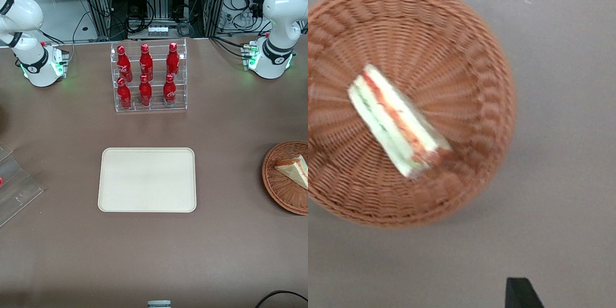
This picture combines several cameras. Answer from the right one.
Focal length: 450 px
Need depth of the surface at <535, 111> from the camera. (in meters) 0.588 m.
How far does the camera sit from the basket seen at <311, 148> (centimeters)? 55.2 cm.
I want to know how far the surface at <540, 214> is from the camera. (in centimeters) 62.2 cm.
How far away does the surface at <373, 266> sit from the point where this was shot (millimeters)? 618 mm.
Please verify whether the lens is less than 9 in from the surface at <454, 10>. No.
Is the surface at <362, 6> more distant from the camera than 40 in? No.
